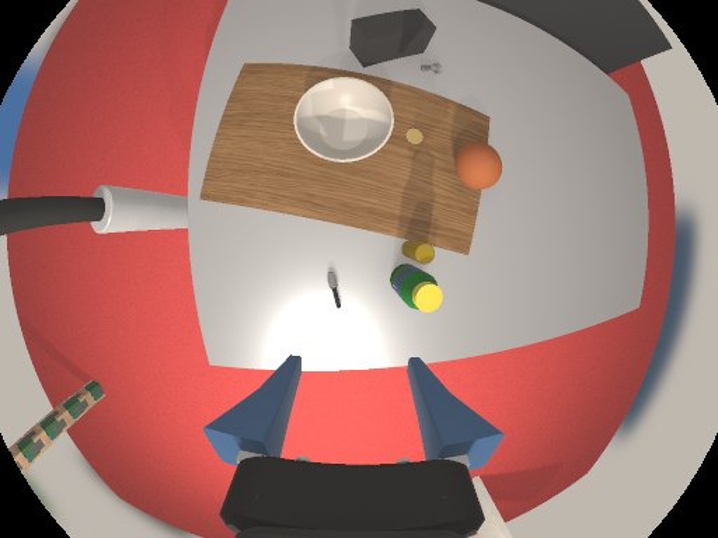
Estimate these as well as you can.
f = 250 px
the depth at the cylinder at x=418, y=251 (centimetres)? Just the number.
26.4
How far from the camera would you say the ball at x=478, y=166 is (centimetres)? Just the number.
25.8
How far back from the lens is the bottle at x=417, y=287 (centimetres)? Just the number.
24.7
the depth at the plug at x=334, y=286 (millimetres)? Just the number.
320
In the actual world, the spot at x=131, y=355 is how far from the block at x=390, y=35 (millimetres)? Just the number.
1856
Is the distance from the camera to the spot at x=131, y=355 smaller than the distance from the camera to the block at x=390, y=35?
no
